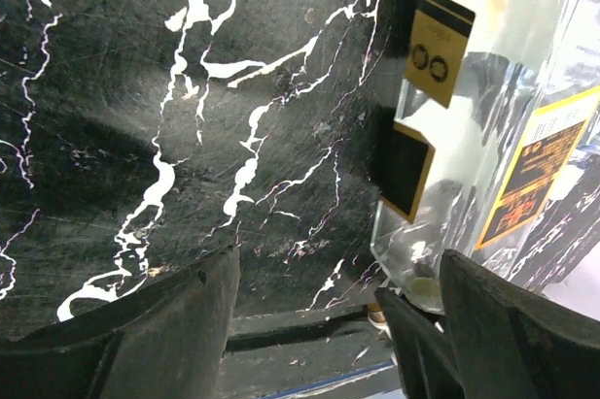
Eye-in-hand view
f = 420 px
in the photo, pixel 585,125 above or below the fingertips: above
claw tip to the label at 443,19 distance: 3.6 inches
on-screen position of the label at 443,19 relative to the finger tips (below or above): above
